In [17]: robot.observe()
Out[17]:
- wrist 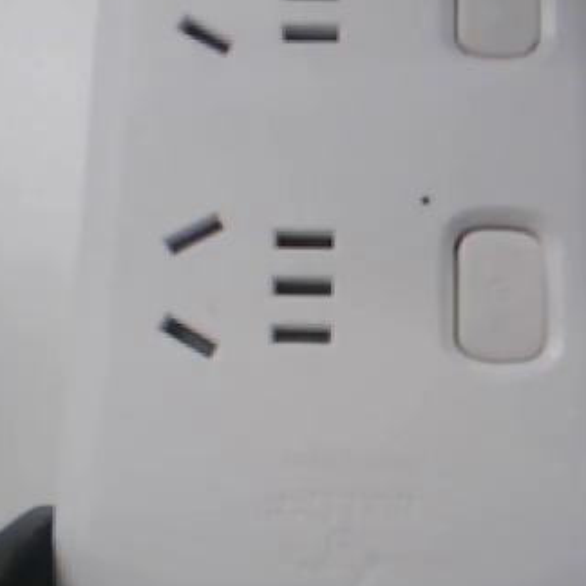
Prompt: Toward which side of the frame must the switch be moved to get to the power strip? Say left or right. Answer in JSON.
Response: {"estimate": "left"}

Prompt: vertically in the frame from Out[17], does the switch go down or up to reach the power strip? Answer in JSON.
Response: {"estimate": "down"}

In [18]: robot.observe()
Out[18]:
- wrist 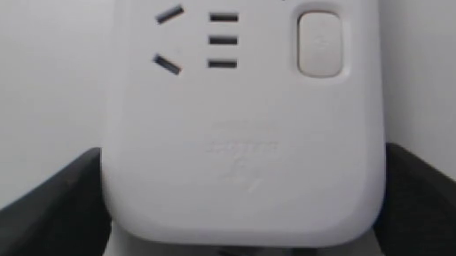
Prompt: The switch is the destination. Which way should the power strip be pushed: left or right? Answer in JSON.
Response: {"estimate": "right"}

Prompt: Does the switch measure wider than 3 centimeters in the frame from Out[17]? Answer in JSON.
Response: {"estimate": false}

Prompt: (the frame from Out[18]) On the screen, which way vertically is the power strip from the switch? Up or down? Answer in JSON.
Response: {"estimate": "down"}

